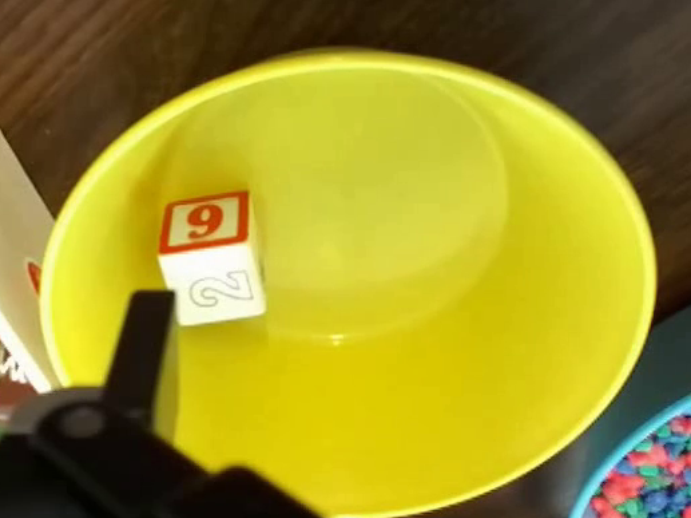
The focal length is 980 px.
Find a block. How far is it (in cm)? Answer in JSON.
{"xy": [209, 242], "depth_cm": 30.7}
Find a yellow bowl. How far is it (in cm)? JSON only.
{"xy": [435, 356], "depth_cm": 35.5}
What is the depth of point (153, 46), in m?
0.304
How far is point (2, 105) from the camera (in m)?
0.318
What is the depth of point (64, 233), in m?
0.265
